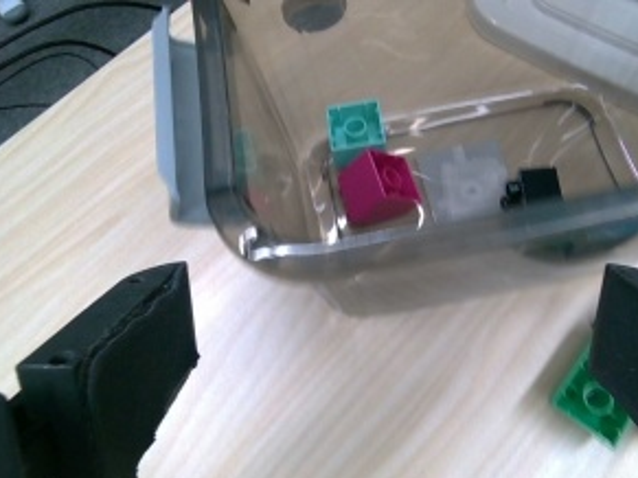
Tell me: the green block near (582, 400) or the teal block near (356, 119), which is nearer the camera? The green block.
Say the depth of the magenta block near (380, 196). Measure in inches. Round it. 10in.
